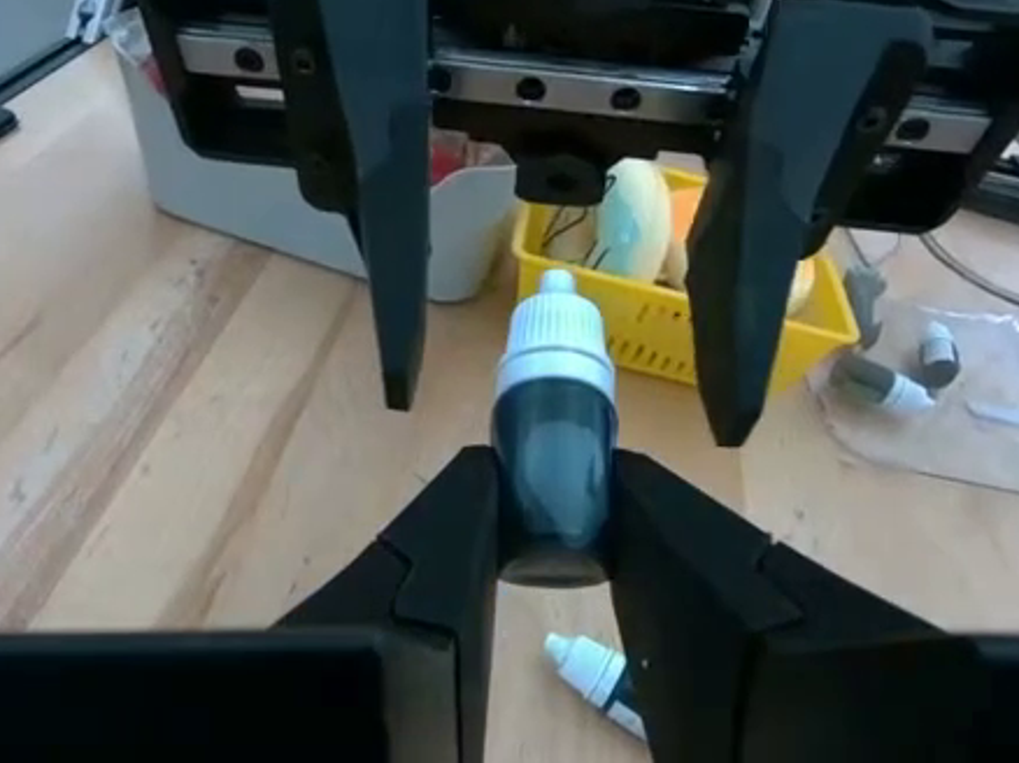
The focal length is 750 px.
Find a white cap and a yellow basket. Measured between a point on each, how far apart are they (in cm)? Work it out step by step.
White cap: pixel (557, 340), depth ≈ 10.9 cm
Yellow basket: pixel (657, 322), depth ≈ 32.9 cm
Difference across the image ≈ 6.9 cm
Depth difference = 32.9 - 10.9 = 22.0 cm
Straight-line distance = √(difference across the image² + depth difference²) = √(6.9² + 22.0²) = 23.1 cm
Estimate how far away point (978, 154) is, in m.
0.155
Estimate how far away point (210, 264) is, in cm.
35.8
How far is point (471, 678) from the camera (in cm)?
6.6
